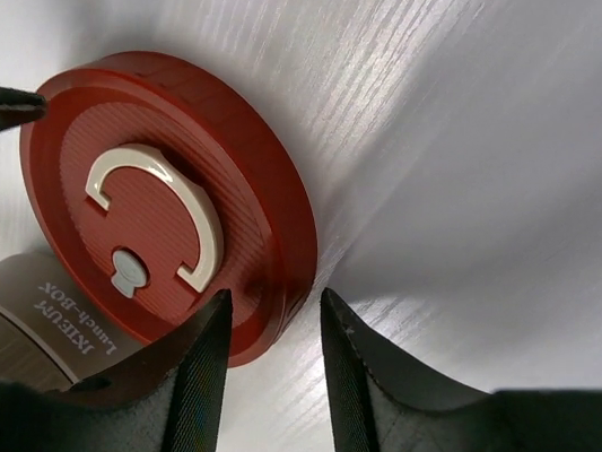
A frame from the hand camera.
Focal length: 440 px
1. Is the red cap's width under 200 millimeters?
yes
